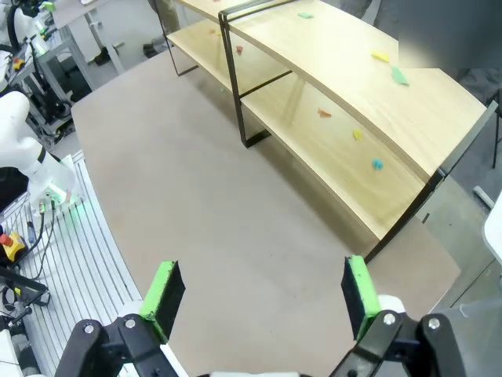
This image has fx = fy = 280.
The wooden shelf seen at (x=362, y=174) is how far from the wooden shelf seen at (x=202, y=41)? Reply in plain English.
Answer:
They're about 576 millimetres apart.
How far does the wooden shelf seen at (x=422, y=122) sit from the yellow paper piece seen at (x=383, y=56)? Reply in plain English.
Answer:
About 132 millimetres, straight-line.
